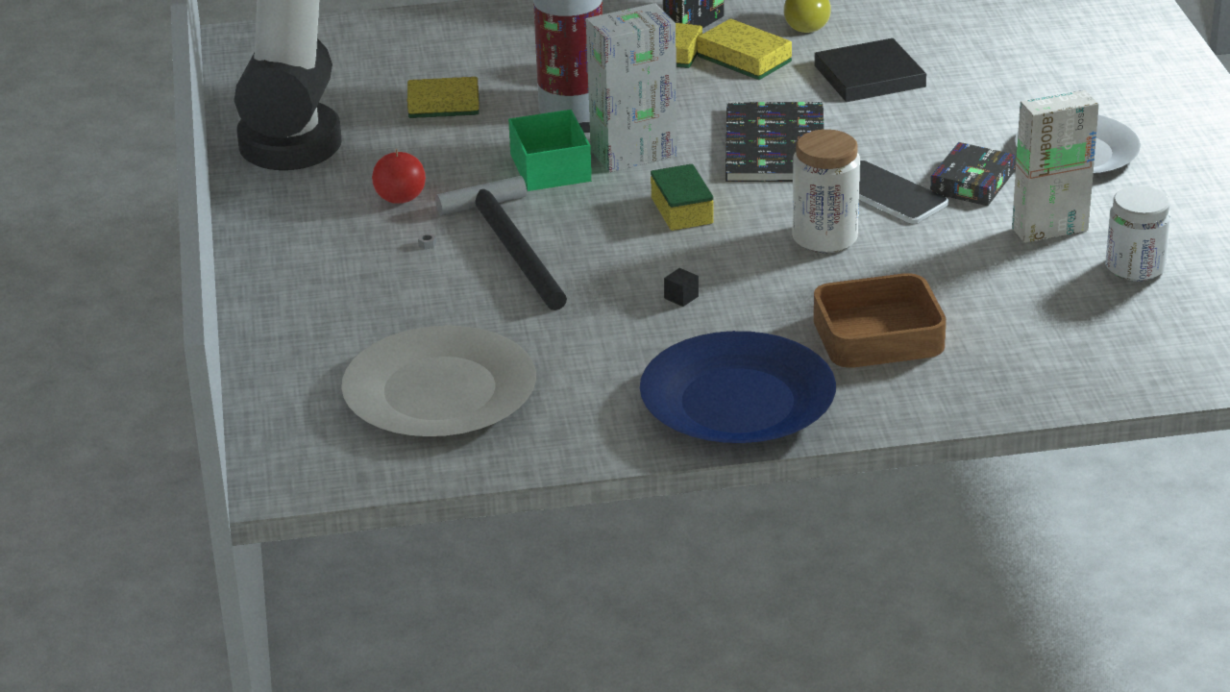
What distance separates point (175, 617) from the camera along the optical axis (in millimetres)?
3785

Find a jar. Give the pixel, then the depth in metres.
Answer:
(825, 190), 3.120 metres

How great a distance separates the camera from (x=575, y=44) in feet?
11.131

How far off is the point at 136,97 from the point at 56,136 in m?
0.195

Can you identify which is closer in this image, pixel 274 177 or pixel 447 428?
pixel 447 428

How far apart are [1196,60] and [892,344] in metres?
0.841

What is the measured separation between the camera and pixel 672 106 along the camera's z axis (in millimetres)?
3333

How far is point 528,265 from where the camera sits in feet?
10.258

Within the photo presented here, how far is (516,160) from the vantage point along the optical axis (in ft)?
11.014

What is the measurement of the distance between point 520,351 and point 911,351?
439mm

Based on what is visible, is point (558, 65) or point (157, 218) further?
point (157, 218)

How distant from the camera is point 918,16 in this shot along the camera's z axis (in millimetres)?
3679

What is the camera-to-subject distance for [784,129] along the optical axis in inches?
133.93

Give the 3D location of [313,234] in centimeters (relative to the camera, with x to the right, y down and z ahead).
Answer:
(-36.8, -13.7, 324.4)

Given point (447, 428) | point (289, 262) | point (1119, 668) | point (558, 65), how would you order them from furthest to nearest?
1. point (1119, 668)
2. point (558, 65)
3. point (289, 262)
4. point (447, 428)

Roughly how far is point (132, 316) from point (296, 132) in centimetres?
118.5

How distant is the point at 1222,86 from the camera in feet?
11.447

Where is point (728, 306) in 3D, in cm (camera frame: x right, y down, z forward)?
(13.2, -4.6, 308.5)
